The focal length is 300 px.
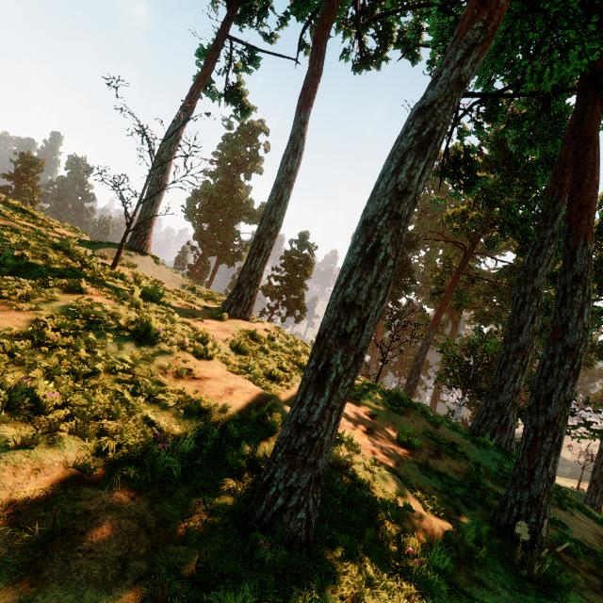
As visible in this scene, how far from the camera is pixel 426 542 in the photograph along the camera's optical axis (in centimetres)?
398

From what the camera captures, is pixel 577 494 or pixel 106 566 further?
pixel 577 494

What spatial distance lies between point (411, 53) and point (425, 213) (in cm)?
4932

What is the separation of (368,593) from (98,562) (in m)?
2.61

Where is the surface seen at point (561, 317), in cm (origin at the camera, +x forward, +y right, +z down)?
(588, 506, 32)

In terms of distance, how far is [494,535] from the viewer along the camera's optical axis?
506 centimetres

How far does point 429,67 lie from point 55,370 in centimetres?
1710

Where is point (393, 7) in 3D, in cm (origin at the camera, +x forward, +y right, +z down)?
(918, 280, -896)

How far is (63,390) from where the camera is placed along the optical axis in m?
4.06

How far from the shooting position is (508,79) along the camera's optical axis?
11.0m

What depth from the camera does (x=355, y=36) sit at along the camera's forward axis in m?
21.5

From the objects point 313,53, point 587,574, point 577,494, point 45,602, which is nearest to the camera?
point 45,602

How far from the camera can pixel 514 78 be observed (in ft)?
36.2

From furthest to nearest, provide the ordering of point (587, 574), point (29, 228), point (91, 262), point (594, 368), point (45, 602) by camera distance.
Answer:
point (594, 368)
point (29, 228)
point (91, 262)
point (587, 574)
point (45, 602)

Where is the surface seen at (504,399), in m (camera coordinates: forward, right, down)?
(12.23, 8.24, 3.96)

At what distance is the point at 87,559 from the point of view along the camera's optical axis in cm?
250

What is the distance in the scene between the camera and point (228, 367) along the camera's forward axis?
6941 mm

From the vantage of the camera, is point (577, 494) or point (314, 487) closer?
point (314, 487)

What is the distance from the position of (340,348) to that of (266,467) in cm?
169

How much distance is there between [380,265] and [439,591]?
12.1ft

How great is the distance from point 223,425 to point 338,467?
194cm

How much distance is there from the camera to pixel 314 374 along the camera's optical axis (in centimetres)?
339

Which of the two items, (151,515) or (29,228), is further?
(29,228)
